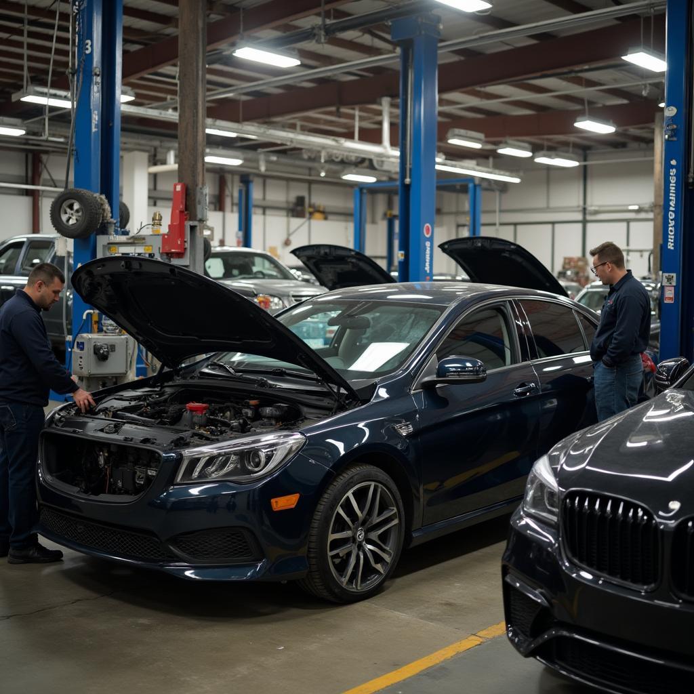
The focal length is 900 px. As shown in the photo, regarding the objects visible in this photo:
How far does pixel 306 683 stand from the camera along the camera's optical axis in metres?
3.43

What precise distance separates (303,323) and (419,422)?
131 cm

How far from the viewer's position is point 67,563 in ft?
16.1

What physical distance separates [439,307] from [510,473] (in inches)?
39.6

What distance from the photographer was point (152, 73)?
19281 millimetres

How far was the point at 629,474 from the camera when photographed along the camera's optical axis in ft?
9.46

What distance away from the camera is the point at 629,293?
6.00 m

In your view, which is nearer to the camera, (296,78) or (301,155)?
(296,78)

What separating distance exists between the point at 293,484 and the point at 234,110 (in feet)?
63.2

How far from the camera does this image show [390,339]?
16.1 ft

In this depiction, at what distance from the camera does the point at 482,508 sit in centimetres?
487

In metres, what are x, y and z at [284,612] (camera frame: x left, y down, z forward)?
(0.29, 1.24, 4.17)

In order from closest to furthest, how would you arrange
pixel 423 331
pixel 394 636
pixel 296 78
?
1. pixel 394 636
2. pixel 423 331
3. pixel 296 78

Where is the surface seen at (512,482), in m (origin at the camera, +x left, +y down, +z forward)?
(-0.92, 0.76, 5.00)

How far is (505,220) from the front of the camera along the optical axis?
34156mm

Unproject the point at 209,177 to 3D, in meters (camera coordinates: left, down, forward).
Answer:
(4.73, -5.86, 30.88)

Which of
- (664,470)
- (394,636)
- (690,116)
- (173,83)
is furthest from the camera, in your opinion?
(173,83)

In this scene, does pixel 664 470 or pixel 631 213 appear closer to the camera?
pixel 664 470

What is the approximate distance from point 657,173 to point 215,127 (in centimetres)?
1101

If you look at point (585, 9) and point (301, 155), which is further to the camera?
point (301, 155)

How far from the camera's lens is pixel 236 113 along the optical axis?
71.7 ft

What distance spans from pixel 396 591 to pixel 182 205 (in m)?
5.82

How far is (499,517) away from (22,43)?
14.7 m
